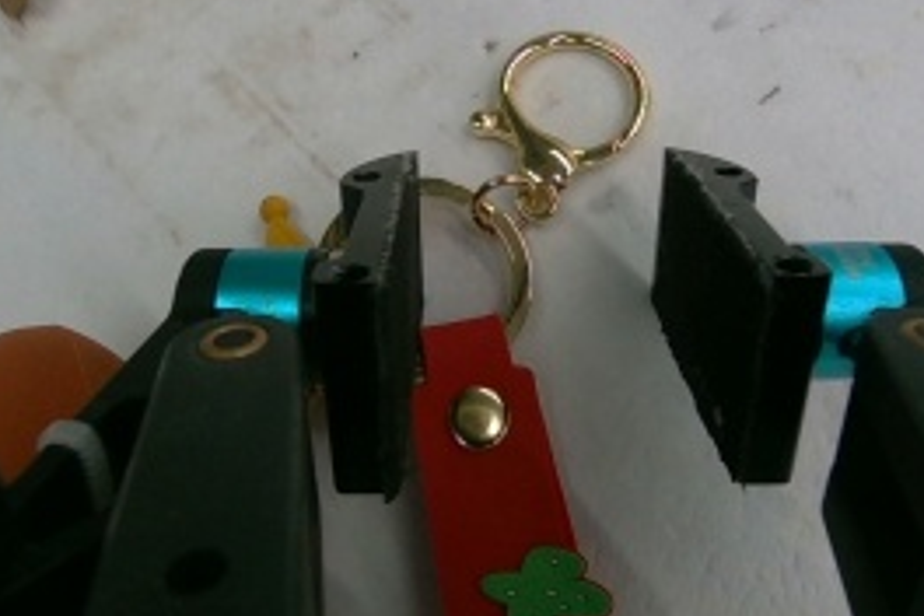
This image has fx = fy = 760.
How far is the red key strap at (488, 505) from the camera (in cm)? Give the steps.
Real size ≈ 1.7 cm
Edge pixels: (423, 516), (561, 494)
Size in the image = sqrt((561 - 423)^2 + (516 - 494)^2) = 140 px
Distance from the camera = focal length * real size / size in the image = 760 * 1.7 / 140 = 9.2 cm
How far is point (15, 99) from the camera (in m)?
0.120
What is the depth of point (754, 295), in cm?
7.1
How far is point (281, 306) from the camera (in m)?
0.074
